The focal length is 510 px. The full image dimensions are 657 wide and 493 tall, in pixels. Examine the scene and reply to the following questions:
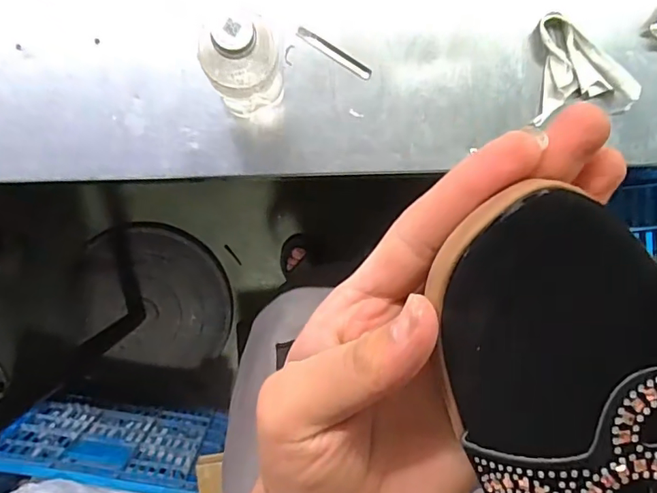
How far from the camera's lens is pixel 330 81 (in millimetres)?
540

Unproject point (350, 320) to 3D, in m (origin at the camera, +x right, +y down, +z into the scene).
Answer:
(0.008, 0.025, 0.175)

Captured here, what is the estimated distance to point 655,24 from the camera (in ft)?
1.784

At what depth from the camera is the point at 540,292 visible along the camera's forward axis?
147 mm

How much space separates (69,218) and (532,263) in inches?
50.23

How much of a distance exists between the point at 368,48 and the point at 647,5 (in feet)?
1.044

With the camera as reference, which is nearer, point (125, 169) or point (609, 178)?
point (609, 178)

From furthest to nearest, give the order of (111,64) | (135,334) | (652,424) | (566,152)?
(135,334) → (111,64) → (566,152) → (652,424)

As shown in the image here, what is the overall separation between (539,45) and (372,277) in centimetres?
49.2

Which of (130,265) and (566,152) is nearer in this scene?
(566,152)

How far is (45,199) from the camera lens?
47.41 inches

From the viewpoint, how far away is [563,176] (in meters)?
0.157

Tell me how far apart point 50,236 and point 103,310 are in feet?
0.708

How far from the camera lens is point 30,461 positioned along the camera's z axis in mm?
1027

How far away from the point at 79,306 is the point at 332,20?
3.485 ft

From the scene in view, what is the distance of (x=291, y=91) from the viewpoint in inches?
21.29

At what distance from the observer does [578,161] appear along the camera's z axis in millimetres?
155

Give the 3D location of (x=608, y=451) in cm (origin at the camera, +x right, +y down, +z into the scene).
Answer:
(7.4, 5.4, 13.3)

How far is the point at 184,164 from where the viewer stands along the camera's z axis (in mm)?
539

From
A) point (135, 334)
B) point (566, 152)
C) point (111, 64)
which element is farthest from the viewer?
point (135, 334)

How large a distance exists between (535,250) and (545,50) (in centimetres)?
48.6

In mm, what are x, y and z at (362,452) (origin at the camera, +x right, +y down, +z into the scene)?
(12, 73, 181)
